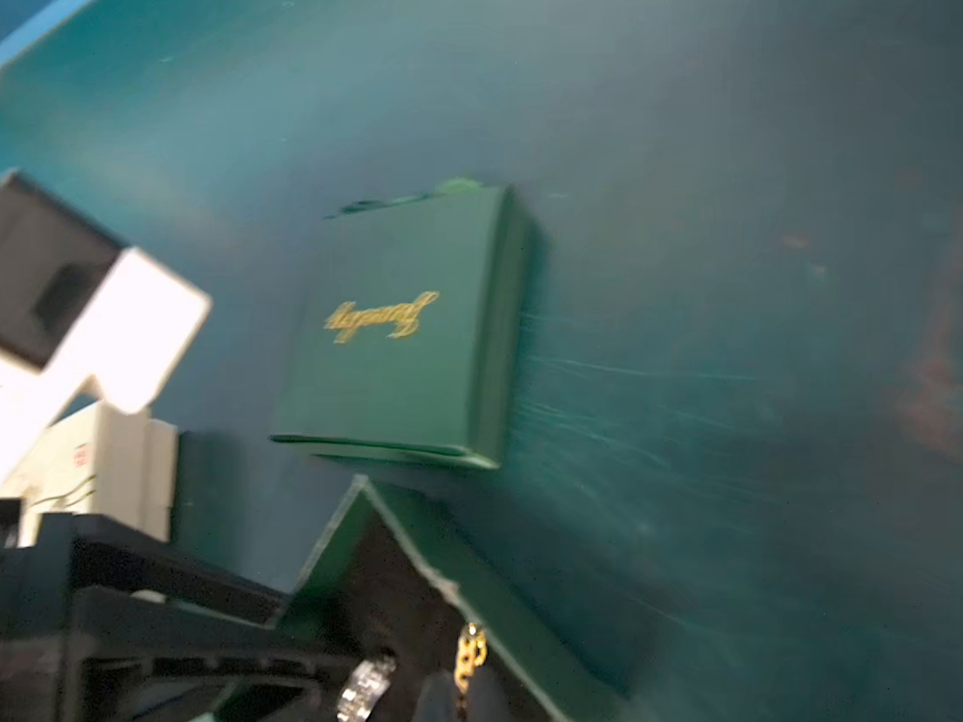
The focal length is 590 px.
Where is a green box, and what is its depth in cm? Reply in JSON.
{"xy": [399, 384], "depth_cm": 18.9}
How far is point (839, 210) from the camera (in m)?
0.155
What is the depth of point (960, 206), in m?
0.141
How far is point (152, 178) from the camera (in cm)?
36.4
